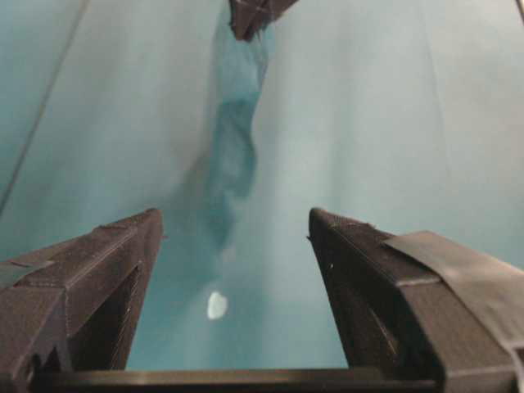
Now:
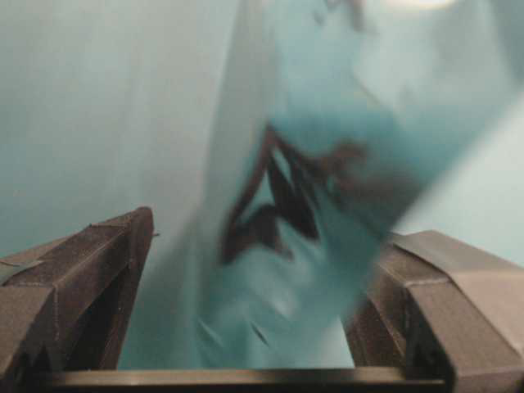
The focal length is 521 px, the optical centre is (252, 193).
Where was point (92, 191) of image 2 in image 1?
[157, 158]
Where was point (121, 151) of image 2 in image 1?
[170, 138]
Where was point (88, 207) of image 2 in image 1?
[155, 165]
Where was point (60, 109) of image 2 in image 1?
[138, 116]
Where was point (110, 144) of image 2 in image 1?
[164, 134]
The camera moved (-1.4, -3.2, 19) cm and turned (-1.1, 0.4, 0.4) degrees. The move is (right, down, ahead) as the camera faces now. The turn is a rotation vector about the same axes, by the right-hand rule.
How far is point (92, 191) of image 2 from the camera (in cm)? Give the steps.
Match in image 1: (157, 158)
Lens distortion: small
Corrected for the turn = (157, 158) rotated by (1.1, -0.4, -0.4) degrees = (153, 149)
Shift in x = 153 - 92 = 61 px
Pixels from centre = 153 - 252 = -99 px
Depth = (focal length * move right - pixels from centre * move ahead) / shift = (521 * (-1.4) - (-99) * 19) / 61 = (-729.4 - (-1881)) / 61 = 1151.6 / 61 = 18.9 cm
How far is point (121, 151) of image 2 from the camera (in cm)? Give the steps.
Match in image 1: (170, 138)
Lens distortion: small
Corrected for the turn = (170, 138) rotated by (1.1, -0.4, -0.4) degrees = (166, 128)
Shift in x = 166 - 121 = 45 px
Pixels from centre = 166 - 252 = -86 px
Depth = (focal length * move right - pixels from centre * move ahead) / shift = (521 * (-1.4) - (-86) * 19) / 45 = (-729.4 - (-1634)) / 45 = 904.6 / 45 = 20.1 cm
